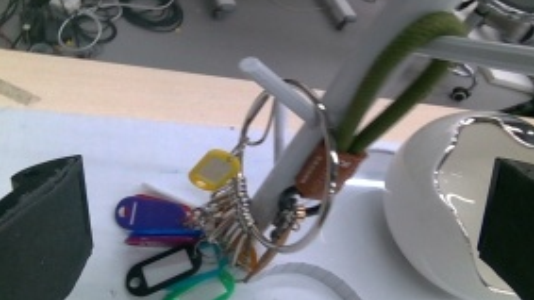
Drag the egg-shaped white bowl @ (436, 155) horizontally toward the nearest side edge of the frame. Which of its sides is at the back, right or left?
left

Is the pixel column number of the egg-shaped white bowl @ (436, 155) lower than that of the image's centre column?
no

